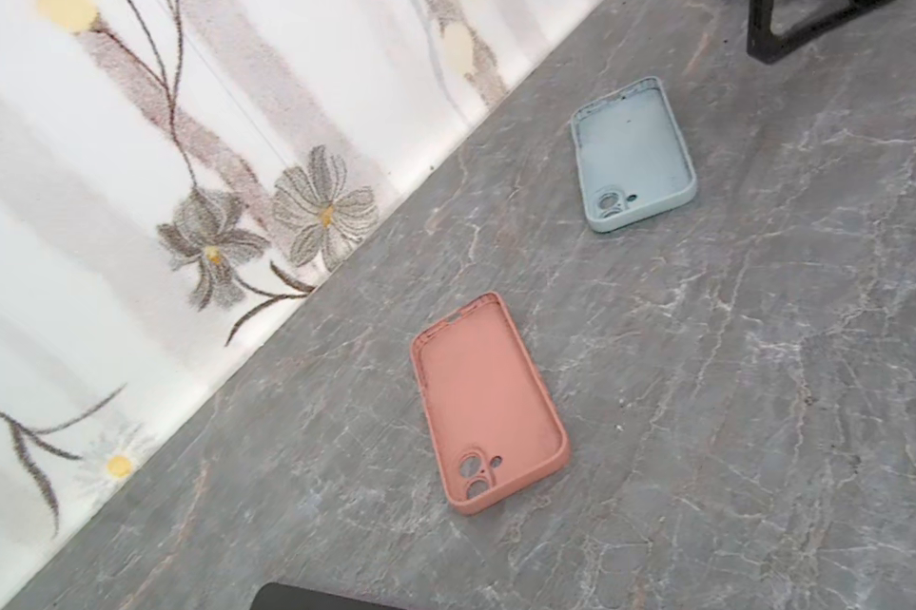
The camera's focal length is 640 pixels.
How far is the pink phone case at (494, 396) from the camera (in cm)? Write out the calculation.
Real size ≈ 7.5 cm
Endpoints: (430, 428), (538, 375)
Size in pixels = √((538 − 430)² + (428 − 375)²) = 120 px
Distance = focal length × real size ÷ size in pixels = 640 × 7.5 ÷ 120 = 40.0 cm
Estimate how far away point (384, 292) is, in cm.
52.9
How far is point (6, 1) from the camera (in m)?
0.446
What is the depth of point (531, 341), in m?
0.413
